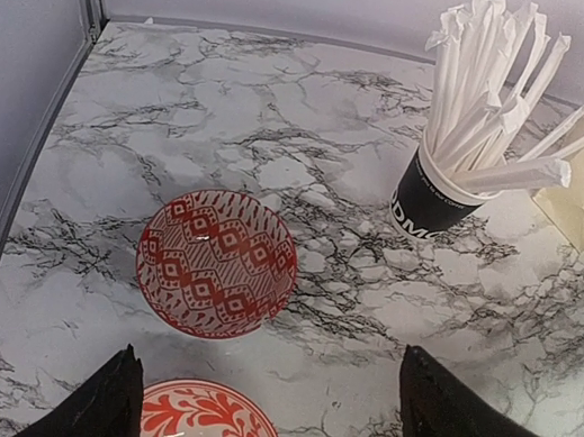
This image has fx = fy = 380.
To slide the straw cup to the horizontal centre of the photo, which way should it move, left or right?
left
When the gripper slides sideways to push the straw cup, which side of the gripper leads, right or left, from the camera's view?
right
